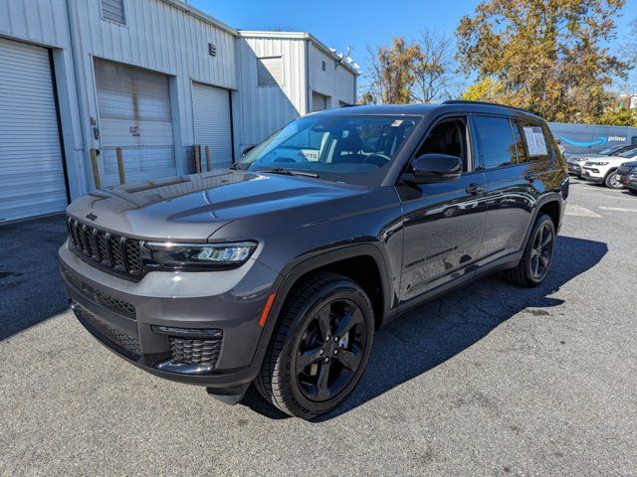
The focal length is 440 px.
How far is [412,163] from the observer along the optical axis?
290 cm

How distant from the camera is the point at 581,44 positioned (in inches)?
1091

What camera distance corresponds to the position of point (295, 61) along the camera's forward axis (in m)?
15.3

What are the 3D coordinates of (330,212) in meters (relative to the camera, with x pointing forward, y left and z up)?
(2.38, -0.07, 0.14)

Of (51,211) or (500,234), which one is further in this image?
(51,211)

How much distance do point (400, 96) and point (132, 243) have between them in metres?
38.2

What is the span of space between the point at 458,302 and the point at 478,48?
32461mm

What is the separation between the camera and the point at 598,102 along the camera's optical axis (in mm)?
30875

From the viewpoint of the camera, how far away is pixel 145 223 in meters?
2.11

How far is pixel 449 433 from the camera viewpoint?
240cm

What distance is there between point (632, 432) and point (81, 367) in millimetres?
3387

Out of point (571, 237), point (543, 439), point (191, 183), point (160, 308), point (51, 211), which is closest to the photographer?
point (160, 308)

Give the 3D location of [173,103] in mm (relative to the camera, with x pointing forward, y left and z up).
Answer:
(12148, 4002, 3727)

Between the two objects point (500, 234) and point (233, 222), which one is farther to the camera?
point (500, 234)

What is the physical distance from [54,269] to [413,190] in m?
4.29

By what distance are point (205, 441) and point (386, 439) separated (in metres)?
0.95

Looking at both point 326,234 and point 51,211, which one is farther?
point 51,211

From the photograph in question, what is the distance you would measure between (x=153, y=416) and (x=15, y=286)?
299cm

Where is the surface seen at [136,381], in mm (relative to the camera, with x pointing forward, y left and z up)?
(2807, 1160, -912)

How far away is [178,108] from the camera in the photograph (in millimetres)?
12141

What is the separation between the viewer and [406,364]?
3.10 metres

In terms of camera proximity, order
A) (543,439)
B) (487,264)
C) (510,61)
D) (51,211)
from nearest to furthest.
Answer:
(543,439) → (487,264) → (51,211) → (510,61)

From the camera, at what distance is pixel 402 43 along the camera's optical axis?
3675 centimetres
